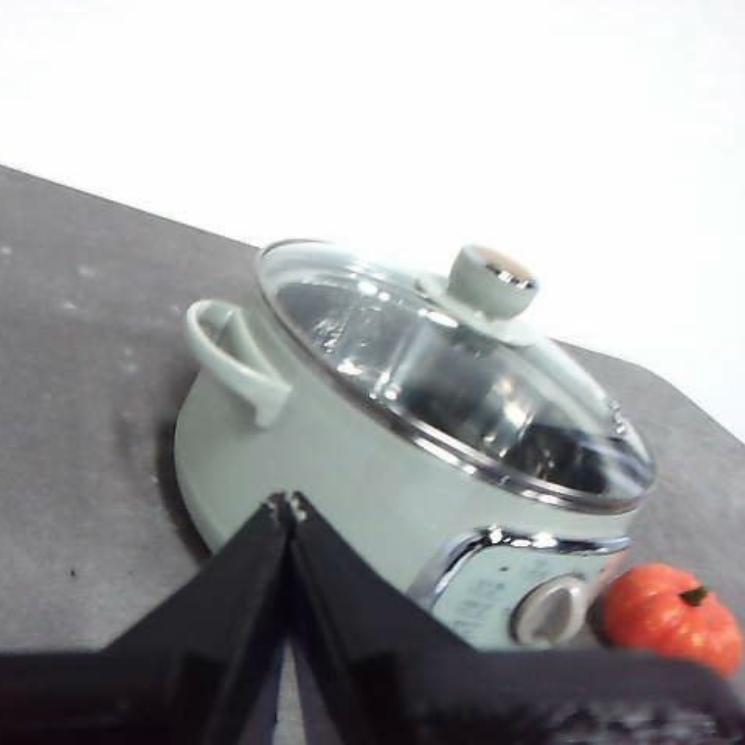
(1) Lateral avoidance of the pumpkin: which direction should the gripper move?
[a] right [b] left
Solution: [b] left
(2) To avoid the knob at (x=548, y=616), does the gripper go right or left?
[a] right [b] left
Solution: [b] left
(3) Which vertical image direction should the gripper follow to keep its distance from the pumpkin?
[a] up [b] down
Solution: [a] up
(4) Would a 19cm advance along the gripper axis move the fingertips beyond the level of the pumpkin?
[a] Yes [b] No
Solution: [b] No
